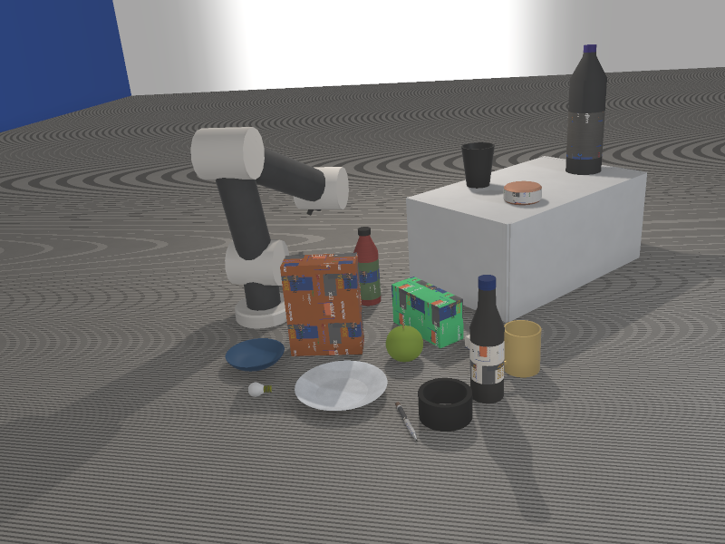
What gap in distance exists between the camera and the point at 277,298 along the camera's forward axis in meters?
1.549

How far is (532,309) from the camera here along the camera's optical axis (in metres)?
1.511

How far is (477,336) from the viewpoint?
1.143 meters

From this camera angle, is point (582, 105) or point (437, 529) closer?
point (437, 529)

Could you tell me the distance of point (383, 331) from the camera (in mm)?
1470

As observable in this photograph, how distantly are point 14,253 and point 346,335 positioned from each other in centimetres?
136.6

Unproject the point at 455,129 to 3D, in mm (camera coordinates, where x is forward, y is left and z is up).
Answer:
(3570, -499, 767)

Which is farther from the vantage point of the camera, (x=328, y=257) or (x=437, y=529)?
(x=328, y=257)

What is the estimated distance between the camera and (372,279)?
1.574 m

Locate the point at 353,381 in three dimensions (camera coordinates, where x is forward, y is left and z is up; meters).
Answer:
(1.279, 0.017, -0.210)

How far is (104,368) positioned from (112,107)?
4649mm

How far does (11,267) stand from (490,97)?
11.062 feet

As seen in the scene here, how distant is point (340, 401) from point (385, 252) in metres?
0.770

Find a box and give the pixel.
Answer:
[428,311]

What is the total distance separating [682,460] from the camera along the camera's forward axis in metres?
1.011

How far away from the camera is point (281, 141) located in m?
3.592

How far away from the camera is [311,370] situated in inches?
51.03

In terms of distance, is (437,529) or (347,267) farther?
(347,267)
